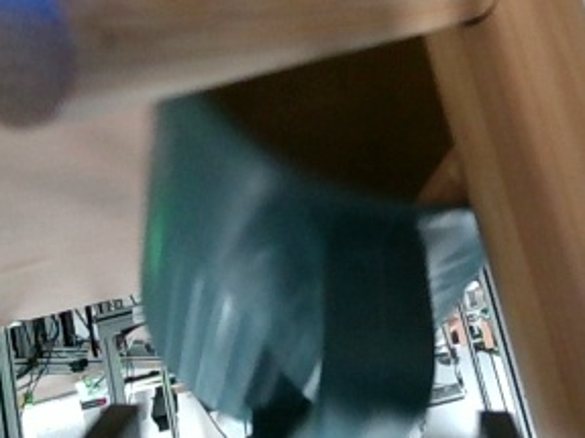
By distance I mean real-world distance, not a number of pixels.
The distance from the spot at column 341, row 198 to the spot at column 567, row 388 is 4.2 cm.
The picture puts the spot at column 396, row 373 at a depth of 11.8 cm.
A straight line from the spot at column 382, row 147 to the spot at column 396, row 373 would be 3.4 cm long.
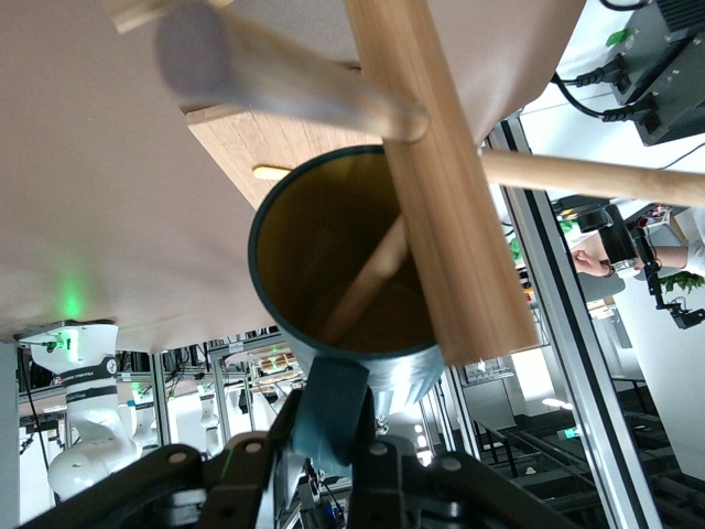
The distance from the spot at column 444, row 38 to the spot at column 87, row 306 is 93.8 cm.
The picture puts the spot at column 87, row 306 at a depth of 95.9 cm.
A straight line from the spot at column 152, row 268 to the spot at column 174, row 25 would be 83.1 cm long.
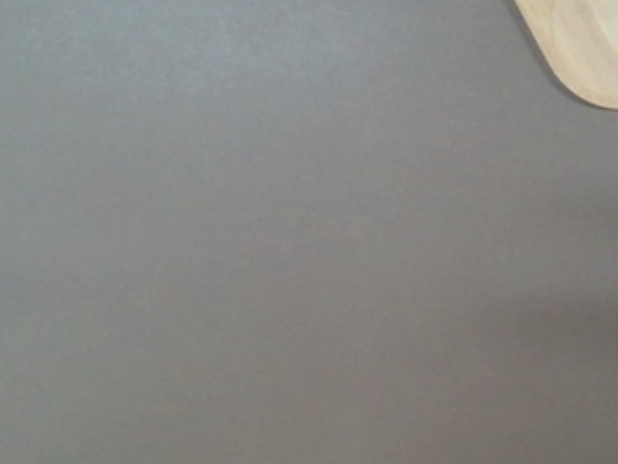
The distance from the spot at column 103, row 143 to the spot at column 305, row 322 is 22.7 cm.
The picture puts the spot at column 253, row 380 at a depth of 67.3 cm.
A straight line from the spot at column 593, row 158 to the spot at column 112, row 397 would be 47.3 cm long.
